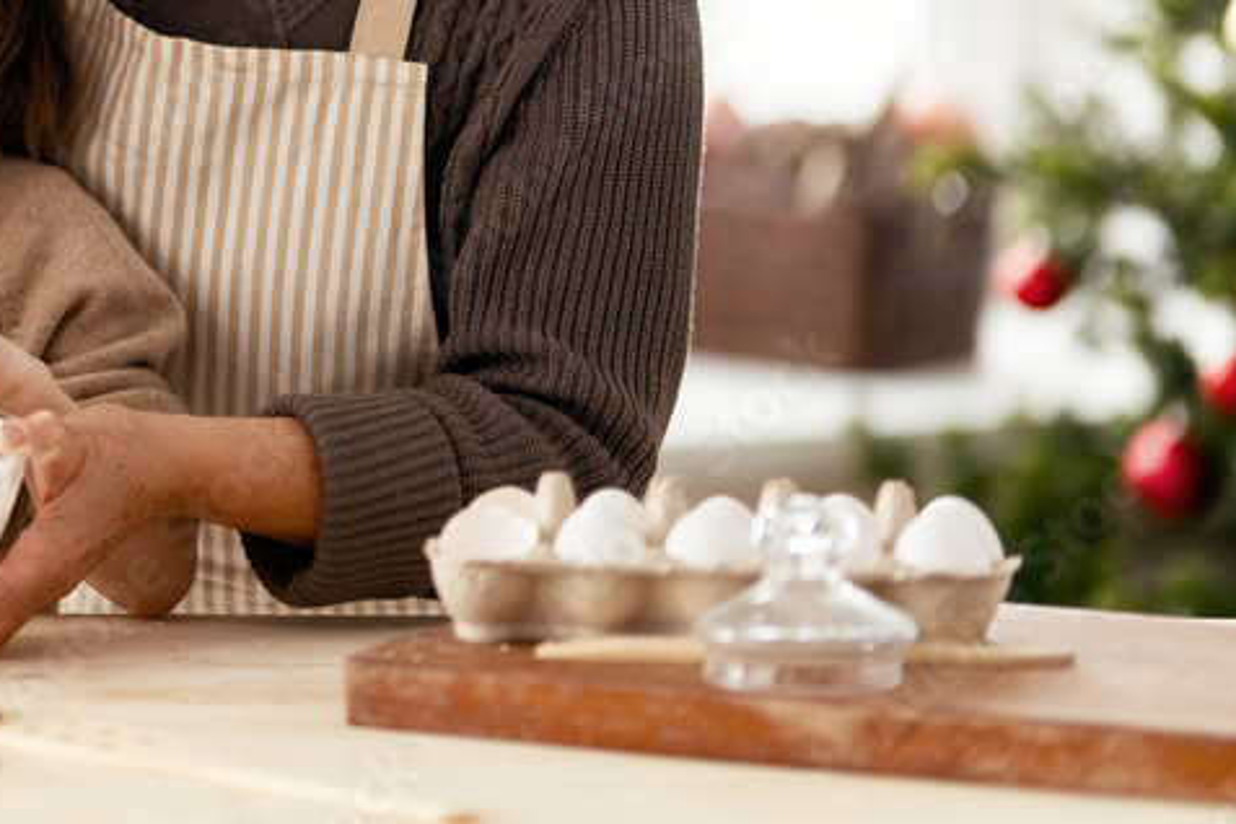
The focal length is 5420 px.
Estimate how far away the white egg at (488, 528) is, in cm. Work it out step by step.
Edges: (437, 538), (540, 538)
True span ≈ 4.0 cm
Apparent span = 540 − 437 = 103 px
Distance = focal length × true span / apparent span = 5420 × 4.0 / 103 = 210.5 cm
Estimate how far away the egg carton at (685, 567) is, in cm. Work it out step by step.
Edges: (425, 556), (1020, 559)
True span ≈ 23.0 cm
Apparent span = √((1020 − 425)² + (559 − 556)²) = 595 px
Distance = focal length × true span / apparent span = 5420 × 23.0 / 595 = 209.5 cm
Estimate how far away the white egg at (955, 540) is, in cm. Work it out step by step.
Edges: (893, 550), (1004, 550)
True span ≈ 4.3 cm
Apparent span = 1004 − 893 = 111 px
Distance = focal length × true span / apparent span = 5420 × 4.3 / 111 = 210.0 cm
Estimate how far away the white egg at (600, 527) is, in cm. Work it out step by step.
Edges: (553, 543), (648, 543)
True span ≈ 3.7 cm
Apparent span = 648 − 553 = 95 px
Distance = focal length × true span / apparent span = 5420 × 3.7 / 95 = 211.1 cm
